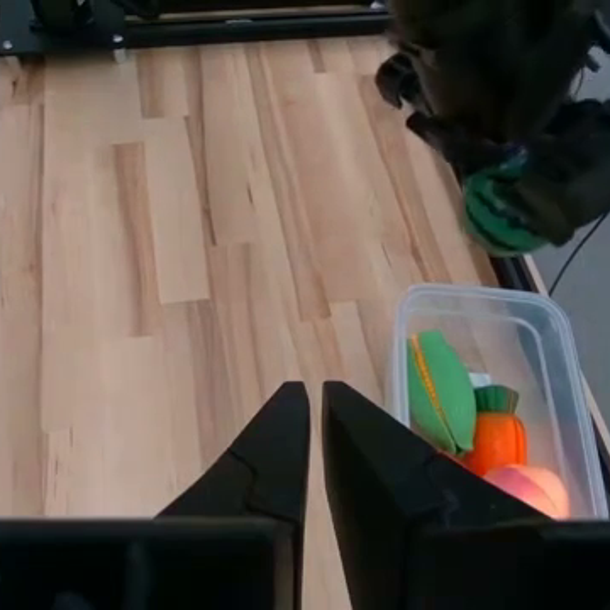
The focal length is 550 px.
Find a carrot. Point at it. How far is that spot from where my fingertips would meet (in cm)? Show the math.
Where the fingertips would meet: at (321, 403), depth ≈ 10.9 cm
Carrot: at (497, 431), depth ≈ 38.6 cm
Forward = object depth - fingertip depth = 38.6 - 10.9 = 27.7 cm
Right of the fingertips ≈ 15.1 cm
Down from the fingertips ≈ 6.7 cm
Straight-line distance = sqrt(forward^2 + right^2 + down^2) = sqrt(27.7^2 + 15.1^2 + 6.7^2) = 32.3 cm
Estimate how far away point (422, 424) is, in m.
0.391
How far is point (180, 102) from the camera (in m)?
0.559
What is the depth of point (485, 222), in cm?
32.2
